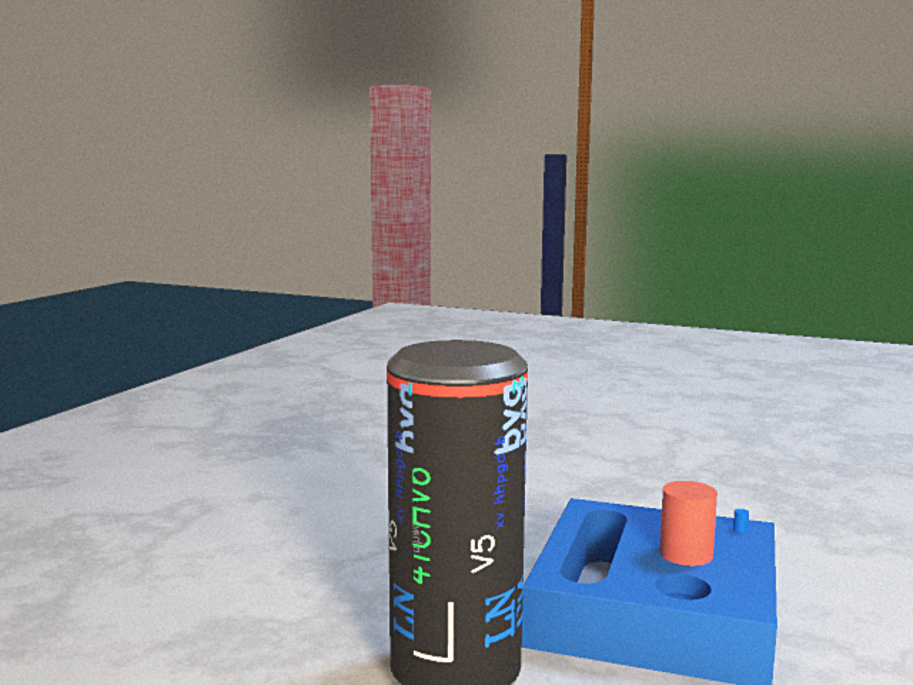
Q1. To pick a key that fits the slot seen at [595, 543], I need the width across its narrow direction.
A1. 0.8 in

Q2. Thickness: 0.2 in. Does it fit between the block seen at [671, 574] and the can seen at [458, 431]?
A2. yes

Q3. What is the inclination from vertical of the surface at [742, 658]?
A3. 0 degrees

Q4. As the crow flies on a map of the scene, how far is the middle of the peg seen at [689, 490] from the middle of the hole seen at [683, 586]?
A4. 1.3 in

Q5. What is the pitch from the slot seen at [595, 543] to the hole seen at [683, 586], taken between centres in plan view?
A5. 2.1 in

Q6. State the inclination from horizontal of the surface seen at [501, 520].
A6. 90 degrees

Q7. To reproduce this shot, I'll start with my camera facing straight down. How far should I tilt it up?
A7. 78 degrees

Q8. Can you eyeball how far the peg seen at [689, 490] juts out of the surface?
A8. 1.2 in

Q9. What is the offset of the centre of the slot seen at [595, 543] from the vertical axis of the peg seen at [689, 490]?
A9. 1.6 in

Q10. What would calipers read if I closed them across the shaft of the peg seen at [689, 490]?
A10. 0.9 in

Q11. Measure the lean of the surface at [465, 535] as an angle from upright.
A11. 0 degrees

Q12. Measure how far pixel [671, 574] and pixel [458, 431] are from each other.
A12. 5.4 in

